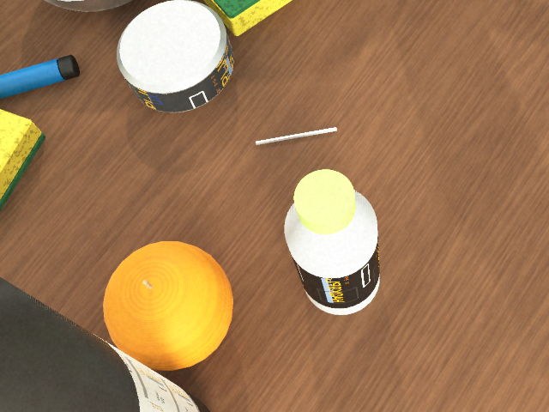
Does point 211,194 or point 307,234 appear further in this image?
point 211,194

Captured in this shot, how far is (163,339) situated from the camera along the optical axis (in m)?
0.389

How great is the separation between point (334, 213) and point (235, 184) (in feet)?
0.558

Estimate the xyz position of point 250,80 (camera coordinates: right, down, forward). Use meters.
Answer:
(-0.019, -0.096, 0.529)

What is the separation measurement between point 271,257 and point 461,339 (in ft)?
0.437

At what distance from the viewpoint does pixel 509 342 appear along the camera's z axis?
0.420 m

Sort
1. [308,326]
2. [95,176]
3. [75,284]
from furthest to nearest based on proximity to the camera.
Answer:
1. [95,176]
2. [75,284]
3. [308,326]

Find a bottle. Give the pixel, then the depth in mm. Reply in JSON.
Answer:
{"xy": [334, 243], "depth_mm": 351}

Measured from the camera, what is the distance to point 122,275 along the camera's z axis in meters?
0.404

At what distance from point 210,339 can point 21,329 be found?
0.200 meters

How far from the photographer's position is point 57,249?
49.4 centimetres

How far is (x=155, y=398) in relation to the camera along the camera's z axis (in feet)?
1.012

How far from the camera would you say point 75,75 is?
0.547m

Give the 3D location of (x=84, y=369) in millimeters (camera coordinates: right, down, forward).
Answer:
(-65, 56, 235)

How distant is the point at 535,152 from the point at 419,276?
11.9 centimetres

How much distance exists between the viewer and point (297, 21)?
0.544 metres

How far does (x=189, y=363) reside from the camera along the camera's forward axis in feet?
1.337

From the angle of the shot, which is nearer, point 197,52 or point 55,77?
point 197,52
